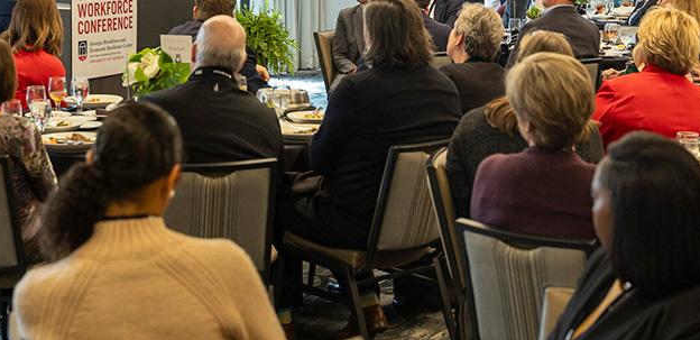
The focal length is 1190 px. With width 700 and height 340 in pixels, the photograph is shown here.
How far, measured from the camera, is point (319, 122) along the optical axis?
5.10 m

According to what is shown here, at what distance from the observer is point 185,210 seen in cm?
378

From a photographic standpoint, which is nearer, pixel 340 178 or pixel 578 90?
pixel 578 90

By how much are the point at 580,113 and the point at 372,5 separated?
5.03 ft

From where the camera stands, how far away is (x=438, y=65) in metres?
6.58

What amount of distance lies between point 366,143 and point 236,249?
87.1 inches

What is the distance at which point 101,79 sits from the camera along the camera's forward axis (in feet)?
23.8

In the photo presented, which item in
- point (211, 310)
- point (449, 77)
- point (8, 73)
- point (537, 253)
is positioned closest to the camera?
point (211, 310)

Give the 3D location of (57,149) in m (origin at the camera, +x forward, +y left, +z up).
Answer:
(4.35, 1.08, 0.07)

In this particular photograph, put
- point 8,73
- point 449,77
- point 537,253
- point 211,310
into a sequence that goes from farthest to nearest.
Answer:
1. point 449,77
2. point 8,73
3. point 537,253
4. point 211,310

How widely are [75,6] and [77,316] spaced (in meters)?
5.17

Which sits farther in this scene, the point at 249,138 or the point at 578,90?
the point at 249,138

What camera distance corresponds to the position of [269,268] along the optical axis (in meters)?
3.97

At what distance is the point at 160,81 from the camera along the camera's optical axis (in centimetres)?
474

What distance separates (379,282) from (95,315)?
3404 millimetres

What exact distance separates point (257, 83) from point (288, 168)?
171 cm

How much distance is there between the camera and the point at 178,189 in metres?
3.75

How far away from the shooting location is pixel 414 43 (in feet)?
14.2

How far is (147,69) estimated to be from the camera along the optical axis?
465 cm

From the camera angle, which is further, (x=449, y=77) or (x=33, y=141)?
(x=449, y=77)

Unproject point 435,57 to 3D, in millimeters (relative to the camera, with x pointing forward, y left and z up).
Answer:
(6908, -497, 651)

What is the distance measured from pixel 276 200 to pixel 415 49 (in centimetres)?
75

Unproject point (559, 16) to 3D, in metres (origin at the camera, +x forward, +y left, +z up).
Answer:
(7.16, -1.25, 0.92)
